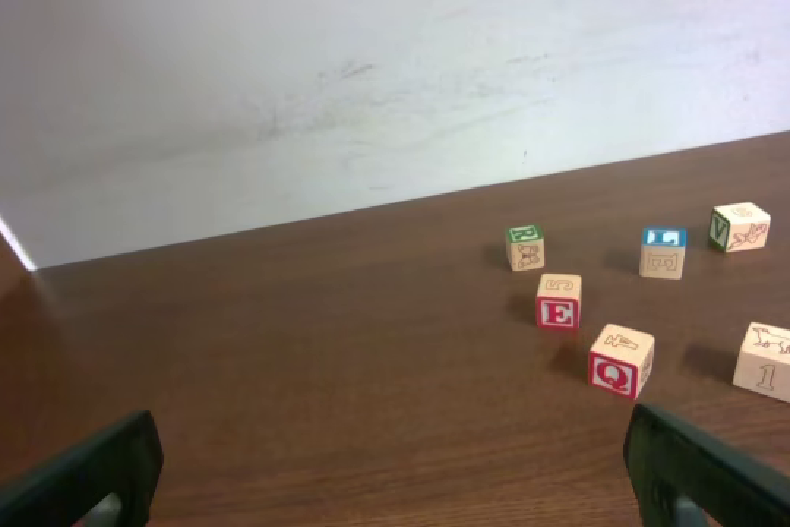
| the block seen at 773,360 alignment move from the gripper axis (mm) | 212 right, then 92 down |
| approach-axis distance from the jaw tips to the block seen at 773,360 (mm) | 143 |
